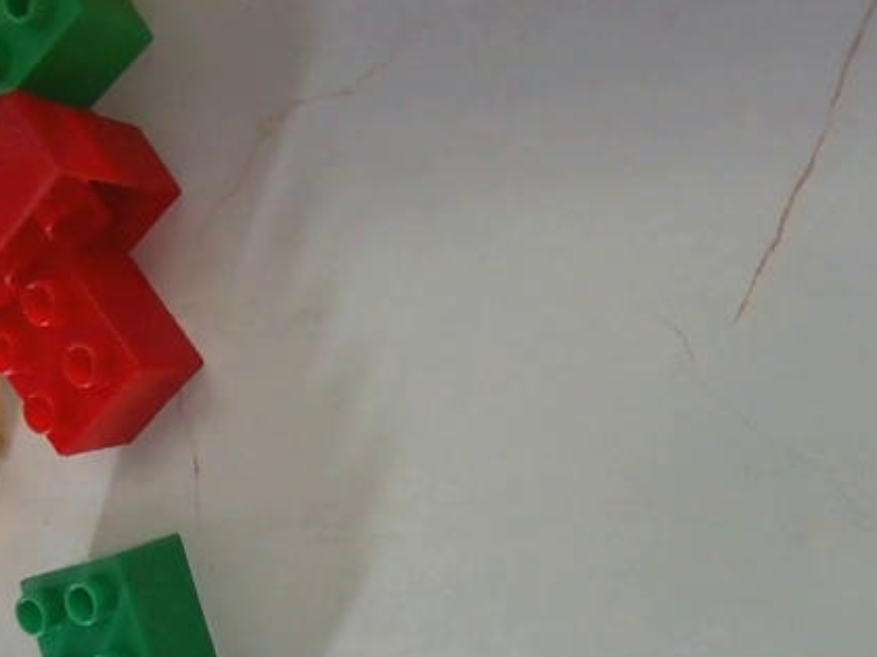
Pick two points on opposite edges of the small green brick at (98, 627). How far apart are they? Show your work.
Physical size ≈ 3.6 cm
Edges: (38, 646), (198, 597)
Size in pixels = √((198 - 38)² + (646 - 597)²) = 167 px
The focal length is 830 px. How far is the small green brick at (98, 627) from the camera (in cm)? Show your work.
Depth = focal length · physical size / size in pixels = 830 · 3.6 / 167 = 17.9 cm
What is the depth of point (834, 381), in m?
0.136
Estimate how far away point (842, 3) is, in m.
0.129
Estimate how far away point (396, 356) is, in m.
0.164
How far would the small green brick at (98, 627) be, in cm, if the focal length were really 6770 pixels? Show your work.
Depth = focal length · physical size / size in pixels = 6770 · 3.6 / 167 = 145.9 cm
